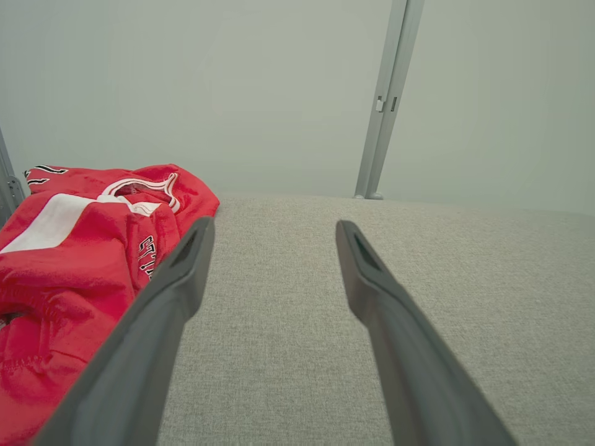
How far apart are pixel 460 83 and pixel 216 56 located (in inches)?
22.07

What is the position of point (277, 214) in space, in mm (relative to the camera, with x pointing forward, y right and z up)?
(422, -29, 13)

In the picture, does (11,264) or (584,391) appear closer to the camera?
(11,264)

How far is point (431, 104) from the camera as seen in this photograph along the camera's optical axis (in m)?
0.741

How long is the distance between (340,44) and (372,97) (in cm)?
14.0

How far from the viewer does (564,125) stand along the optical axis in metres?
0.799

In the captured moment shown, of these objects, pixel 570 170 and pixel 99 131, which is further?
pixel 570 170

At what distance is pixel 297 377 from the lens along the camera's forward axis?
0.223m

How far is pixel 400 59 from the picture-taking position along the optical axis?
0.682m

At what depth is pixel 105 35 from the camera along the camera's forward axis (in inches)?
22.80

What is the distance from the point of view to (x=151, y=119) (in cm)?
67.4

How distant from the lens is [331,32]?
0.635 m

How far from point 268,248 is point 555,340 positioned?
275mm

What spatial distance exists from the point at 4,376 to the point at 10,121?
30.71 inches

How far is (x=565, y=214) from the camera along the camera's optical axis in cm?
56.9

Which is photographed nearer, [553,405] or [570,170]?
[553,405]

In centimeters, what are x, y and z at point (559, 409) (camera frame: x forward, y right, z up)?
(23.1, 18.8, -13.5)

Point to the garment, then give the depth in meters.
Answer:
(39, 279), 0.187 meters
